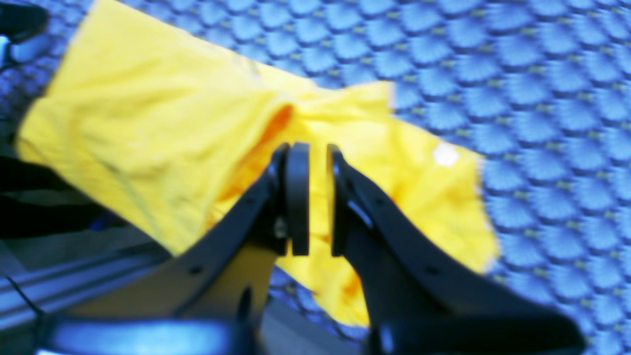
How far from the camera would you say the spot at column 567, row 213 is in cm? 19.3 centimetres.
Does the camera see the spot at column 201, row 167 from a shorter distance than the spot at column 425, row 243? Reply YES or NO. NO.
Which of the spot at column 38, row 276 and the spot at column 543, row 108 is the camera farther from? The spot at column 38, row 276.
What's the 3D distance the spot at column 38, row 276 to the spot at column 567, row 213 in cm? 46.8 centimetres.
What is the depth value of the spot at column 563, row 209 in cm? 19.4 centimetres.
